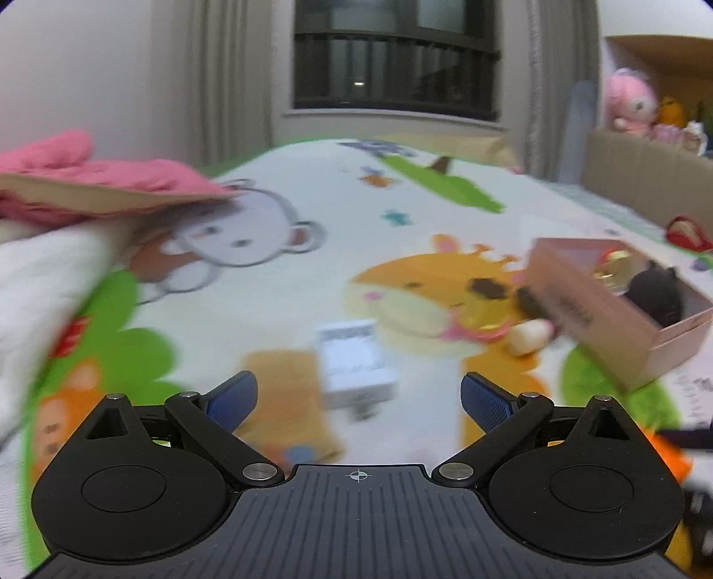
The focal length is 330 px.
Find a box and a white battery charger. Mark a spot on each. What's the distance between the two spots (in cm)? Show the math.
Box: pixel (593, 311), depth: about 25.6 cm
White battery charger: pixel (353, 362), depth: about 23.7 cm
Difference in the image plane: about 22.7 cm
Depth difference = 25.6 - 23.7 = 1.9 cm
Straight-line distance = sqrt(difference in the image plane^2 + depth difference^2) = sqrt(22.7^2 + 1.9^2) = 22.8 cm
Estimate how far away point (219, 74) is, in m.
1.497
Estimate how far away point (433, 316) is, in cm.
31.4
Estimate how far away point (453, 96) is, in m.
1.892
